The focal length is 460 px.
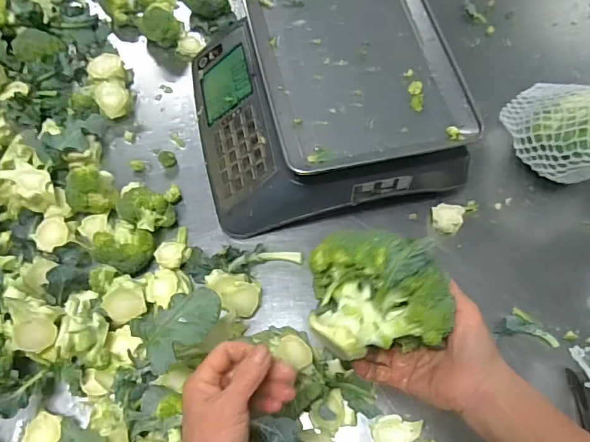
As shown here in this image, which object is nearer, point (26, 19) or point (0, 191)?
point (0, 191)

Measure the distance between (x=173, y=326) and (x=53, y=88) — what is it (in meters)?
0.502

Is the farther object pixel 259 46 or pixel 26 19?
pixel 26 19

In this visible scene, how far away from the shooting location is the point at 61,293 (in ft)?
1.790

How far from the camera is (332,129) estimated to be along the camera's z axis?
1.885 feet

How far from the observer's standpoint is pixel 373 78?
60.9cm

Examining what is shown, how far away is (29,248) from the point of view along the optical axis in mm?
595

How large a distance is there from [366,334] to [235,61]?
469mm

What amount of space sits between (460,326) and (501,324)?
22.3cm

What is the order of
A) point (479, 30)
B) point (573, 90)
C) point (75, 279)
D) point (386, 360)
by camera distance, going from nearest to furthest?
point (386, 360)
point (75, 279)
point (573, 90)
point (479, 30)

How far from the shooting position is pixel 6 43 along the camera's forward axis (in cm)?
72.4

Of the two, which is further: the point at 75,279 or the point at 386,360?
the point at 75,279

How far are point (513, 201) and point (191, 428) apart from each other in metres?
0.521

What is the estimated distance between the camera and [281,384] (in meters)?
0.366

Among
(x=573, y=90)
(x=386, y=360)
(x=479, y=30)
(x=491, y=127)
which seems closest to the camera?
(x=386, y=360)

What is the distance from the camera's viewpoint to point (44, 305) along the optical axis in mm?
513

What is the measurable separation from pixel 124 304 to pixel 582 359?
0.530 meters

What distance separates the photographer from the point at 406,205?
63.9 cm

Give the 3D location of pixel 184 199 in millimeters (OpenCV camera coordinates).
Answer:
(-156, -25, 655)

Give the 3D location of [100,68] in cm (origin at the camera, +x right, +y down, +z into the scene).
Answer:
(-29.0, -22.0, 72.1)

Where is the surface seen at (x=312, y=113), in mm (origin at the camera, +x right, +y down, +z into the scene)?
(21, -125, 587)

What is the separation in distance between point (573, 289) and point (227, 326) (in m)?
0.443

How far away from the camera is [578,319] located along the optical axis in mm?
561
